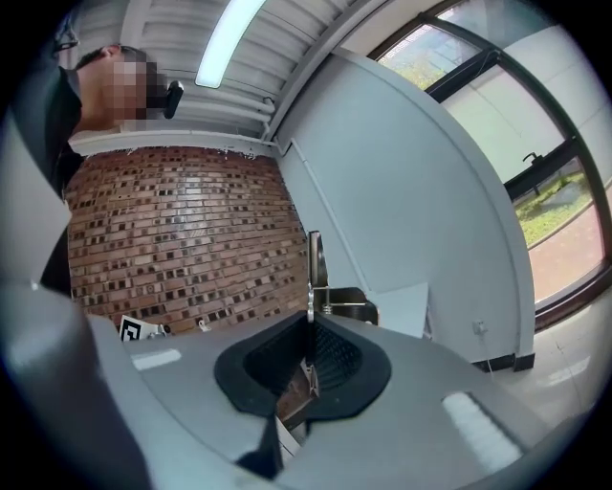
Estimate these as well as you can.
extra camera distance point (278, 127) compared to point (355, 271):
502 mm
the squeegee at (312, 273) camera distance:
142 mm
the squeegee at (312, 273) ↔ point (293, 177) distance:
1470 mm
Distance (point (317, 226), point (355, 271)):
500 mm
depth to point (293, 177):
1431 mm
depth at point (317, 226):
1260 mm
